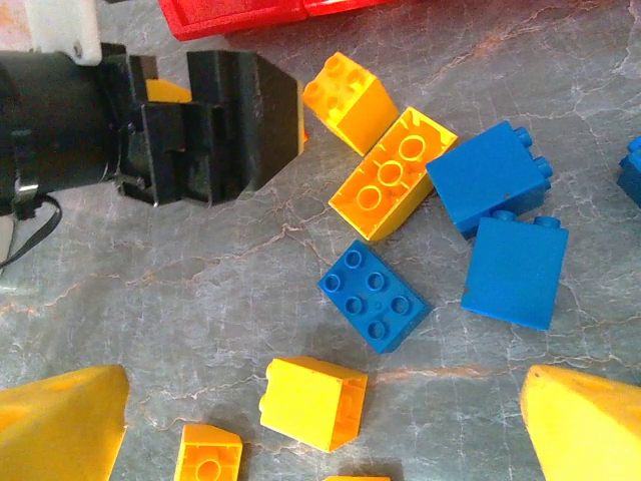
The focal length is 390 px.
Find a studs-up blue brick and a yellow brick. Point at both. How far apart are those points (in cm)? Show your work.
Studs-up blue brick: pixel (379, 305), depth: about 18.3 cm
Yellow brick: pixel (312, 400), depth: about 17.7 cm
Offset in the image plane: about 5.2 cm
Depth offset = 18.3 - 17.7 = 0.6 cm
Total distance = sqrt(offset in the image plane^2 + depth offset^2) = sqrt(5.2^2 + 0.6^2) = 5.2 cm
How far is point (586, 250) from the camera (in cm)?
16.6
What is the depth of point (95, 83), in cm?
16.0
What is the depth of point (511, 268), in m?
0.150
